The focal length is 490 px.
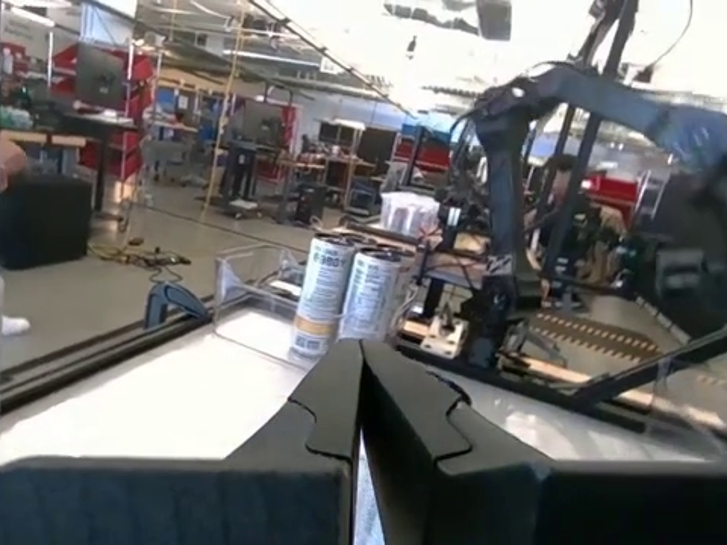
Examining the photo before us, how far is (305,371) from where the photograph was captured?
0.613 m

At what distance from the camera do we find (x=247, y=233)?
4836 mm

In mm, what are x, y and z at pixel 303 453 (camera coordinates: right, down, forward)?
(-7, 22, 58)

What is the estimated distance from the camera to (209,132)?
4.910m

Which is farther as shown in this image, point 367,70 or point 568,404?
point 367,70

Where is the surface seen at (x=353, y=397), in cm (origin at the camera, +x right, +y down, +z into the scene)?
(-0.2, 1.9, 7.5)

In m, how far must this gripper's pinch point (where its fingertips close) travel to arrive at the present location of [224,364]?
0.510

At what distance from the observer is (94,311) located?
9.400ft

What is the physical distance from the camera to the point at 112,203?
443.4cm

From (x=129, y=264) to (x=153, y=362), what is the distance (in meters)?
3.742

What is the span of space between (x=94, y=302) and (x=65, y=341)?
0.635 metres

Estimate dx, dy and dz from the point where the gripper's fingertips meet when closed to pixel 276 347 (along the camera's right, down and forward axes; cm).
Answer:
(-11.9, 8.1, 54.7)

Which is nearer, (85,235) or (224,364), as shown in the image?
(224,364)

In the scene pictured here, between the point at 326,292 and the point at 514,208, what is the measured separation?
292 millimetres

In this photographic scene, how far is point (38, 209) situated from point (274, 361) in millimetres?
3505

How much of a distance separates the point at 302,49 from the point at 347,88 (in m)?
0.581

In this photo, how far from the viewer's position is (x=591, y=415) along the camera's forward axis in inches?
27.73

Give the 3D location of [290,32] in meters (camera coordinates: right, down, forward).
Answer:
(-0.705, -2.285, 4.622)

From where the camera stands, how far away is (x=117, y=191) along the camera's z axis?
441.7 cm

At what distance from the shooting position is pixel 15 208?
315.6cm

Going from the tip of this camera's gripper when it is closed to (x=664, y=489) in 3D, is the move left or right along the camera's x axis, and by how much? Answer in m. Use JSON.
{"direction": "right", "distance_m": 0.022}

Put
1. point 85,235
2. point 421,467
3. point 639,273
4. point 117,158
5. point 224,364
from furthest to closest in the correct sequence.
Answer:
point 117,158 > point 85,235 > point 639,273 > point 224,364 > point 421,467

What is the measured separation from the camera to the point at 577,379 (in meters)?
0.769

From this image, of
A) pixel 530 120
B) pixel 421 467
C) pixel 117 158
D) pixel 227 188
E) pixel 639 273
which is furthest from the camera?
pixel 227 188

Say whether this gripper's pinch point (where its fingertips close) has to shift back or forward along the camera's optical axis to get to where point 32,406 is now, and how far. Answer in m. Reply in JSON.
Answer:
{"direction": "forward", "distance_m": 0.304}

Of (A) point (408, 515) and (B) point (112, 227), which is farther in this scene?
(B) point (112, 227)

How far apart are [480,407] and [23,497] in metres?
0.654
